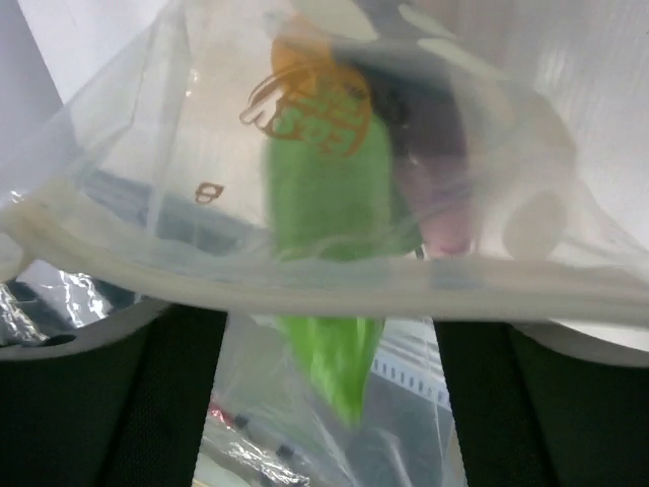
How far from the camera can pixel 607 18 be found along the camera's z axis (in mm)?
215

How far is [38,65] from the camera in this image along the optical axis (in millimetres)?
600

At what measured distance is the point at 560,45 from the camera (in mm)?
231

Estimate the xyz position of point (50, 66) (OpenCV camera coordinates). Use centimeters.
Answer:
(-39.7, -21.9, 57.5)

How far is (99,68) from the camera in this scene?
49.2 centimetres

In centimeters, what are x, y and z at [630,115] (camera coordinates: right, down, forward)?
(17.3, -5.9, 22.7)

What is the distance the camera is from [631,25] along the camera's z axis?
211 mm

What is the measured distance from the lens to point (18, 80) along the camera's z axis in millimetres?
590

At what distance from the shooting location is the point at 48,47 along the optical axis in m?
0.56

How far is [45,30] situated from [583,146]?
645mm

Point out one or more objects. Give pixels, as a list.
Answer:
- zipper (325, 279)

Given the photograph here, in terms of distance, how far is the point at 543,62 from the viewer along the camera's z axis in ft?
0.79
